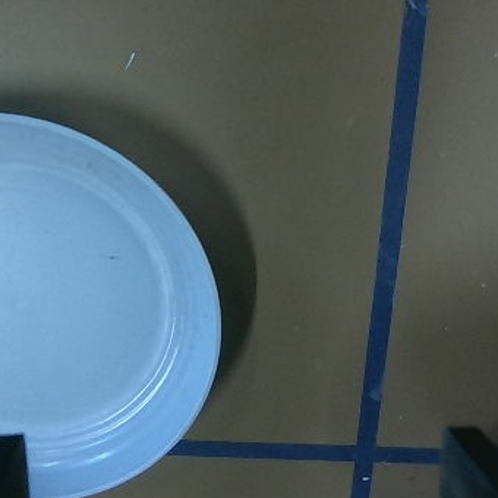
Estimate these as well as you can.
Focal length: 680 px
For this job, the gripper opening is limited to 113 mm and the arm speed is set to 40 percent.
Query: Euclidean distance, fingertips → the blue plate at (x=2, y=305) (cm)? Format: JSON
Result: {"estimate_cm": 20.1}
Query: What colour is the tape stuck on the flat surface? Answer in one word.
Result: Blue
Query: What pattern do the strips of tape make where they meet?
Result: The strips of tape cross each other to form a cross shape.
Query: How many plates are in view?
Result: One plate
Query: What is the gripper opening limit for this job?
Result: 113 mm
